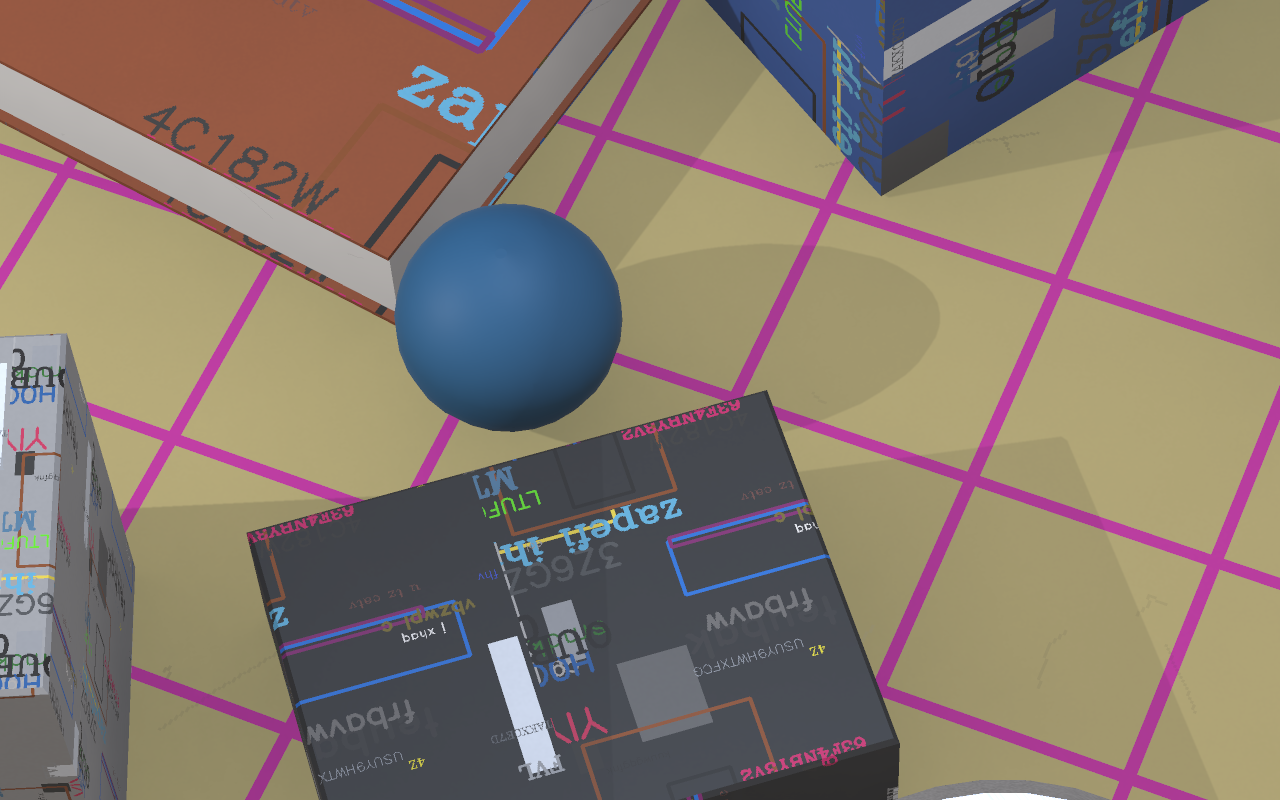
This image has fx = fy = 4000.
Query: Say the depth of the spot at x=303, y=203.
Result: The range from the camera to the spot at x=303, y=203 is 71.2cm.
Query: Quick one: depth of the spot at x=419, y=122?
Result: The distance between the camera and the spot at x=419, y=122 comes out to 72.1cm.
Query: Are the camera and the ball at x=508, y=317 less than 30cm apart?
Result: no
Query: How far does the spot at x=565, y=491 lie from the point of view of this shot?
Result: The camera sees the spot at x=565, y=491 at a depth of 67.1cm.
